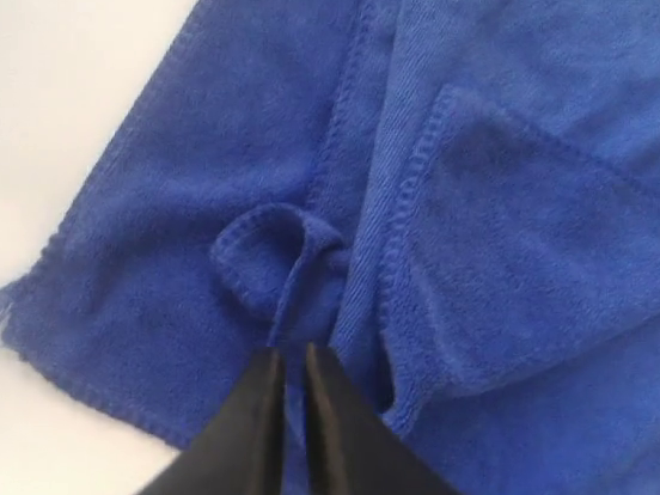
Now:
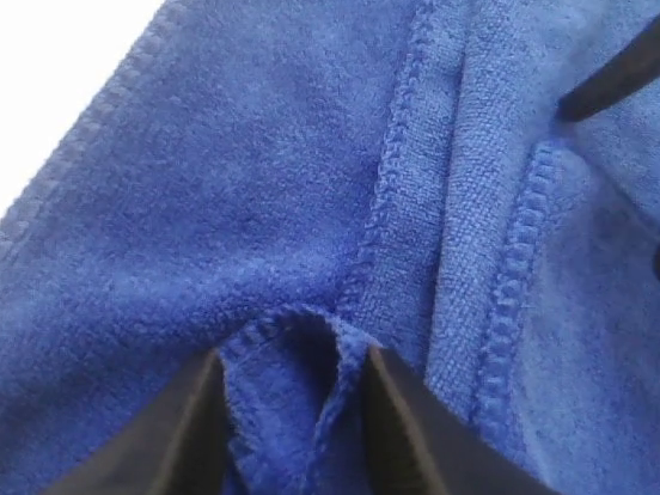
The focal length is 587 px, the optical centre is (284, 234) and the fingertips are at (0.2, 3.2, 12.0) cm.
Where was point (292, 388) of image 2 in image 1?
[273, 254]
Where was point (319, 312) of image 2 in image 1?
[292, 208]
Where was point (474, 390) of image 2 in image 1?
[381, 245]
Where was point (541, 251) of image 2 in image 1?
[436, 156]
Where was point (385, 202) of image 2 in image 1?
[336, 131]
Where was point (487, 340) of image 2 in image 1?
[392, 215]
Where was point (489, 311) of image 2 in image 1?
[395, 197]
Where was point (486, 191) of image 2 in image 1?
[398, 119]
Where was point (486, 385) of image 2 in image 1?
[388, 242]
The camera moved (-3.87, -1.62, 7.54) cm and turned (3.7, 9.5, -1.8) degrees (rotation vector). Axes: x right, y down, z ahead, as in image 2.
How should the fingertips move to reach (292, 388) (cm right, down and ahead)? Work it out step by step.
Match in image 1: (273, 254)
Lens distortion: small
Corrected for the turn = (273, 254) rotated by (-3.7, -9.5, 1.8) degrees = (173, 291)
Parallax in x = 173 - 292 = -119 px
Pixels from centre = 173 - 284 = -111 px
Depth = (focal length * move right - pixels from centre * move ahead) / parallax = (587 * (-3.87) - (-111) * 7.54) / (-119) = (-2271.69 - (-836.94)) / (-119) = -1434.75 / (-119) = 12.1 cm
Right of the camera = (x - centre x) * depth / focal length = (292 - 284) * 12.1 / 587 = 0.2 cm
Down from the camera = (y - centre y) * depth / focal length = (388 - 234) * 12.1 / 587 = 3.2 cm
From the fingertips = (right, down, depth) - fingertips = (0.2, 3.2, 12.1) - (0.2, 3.2, 12.0) = (0.0, 0.0, 0.1) cm
Between the fingers? yes
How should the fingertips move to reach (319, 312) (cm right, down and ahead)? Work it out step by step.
Match in image 1: (292, 208)
Lens distortion: small
Corrected for the turn = (292, 208) rotated by (-3.7, -9.5, 1.8) degrees = (194, 245)
Parallax in x = 194 - 319 = -125 px
Pixels from centre = 194 - 284 = -90 px
Depth = (focal length * move right - pixels from centre * move ahead) / parallax = (587 * (-3.87) - (-90) * 7.54) / (-125) = (-2271.69 - (-678.6)) / (-125) = -1593.09 / (-125) = 12.7 cm
Right of the camera = (x - centre x) * depth / focal length = (319 - 284) * 12.7 / 587 = 0.8 cm
Down from the camera = (y - centre y) * depth / focal length = (312 - 234) * 12.7 / 587 = 1.7 cm
From the fingertips = (right, down, depth) - fingertips = (0.8, 1.7, 12.7) - (0.2, 3.2, 12.0) = (0.6, -1.5, 0.7) cm
Between the fingers? maybe
